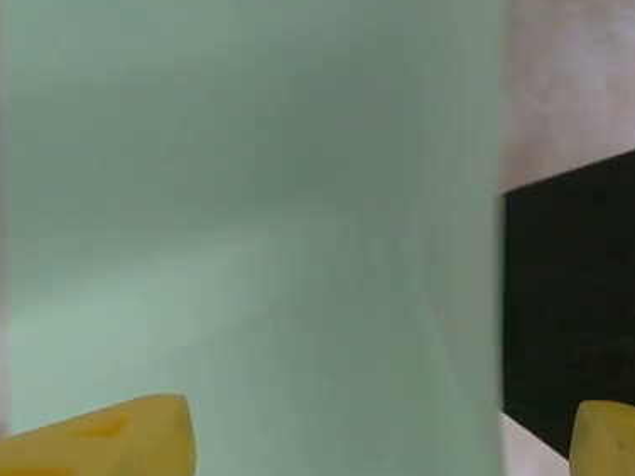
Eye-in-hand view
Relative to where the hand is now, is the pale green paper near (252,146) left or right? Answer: That's left.
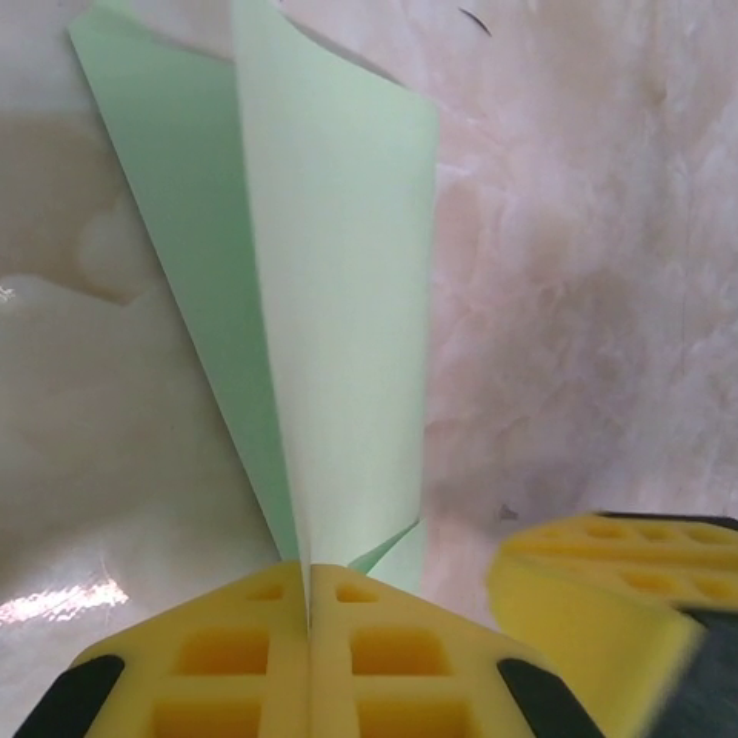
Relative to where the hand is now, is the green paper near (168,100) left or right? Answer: That's left.
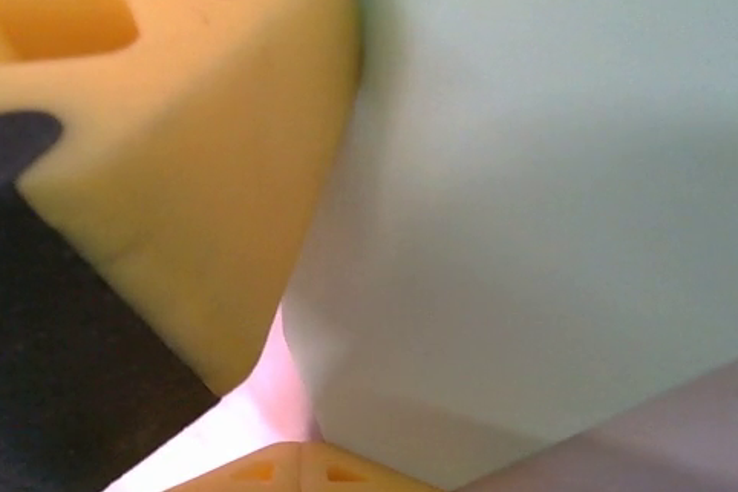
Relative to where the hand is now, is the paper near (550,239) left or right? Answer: That's right.
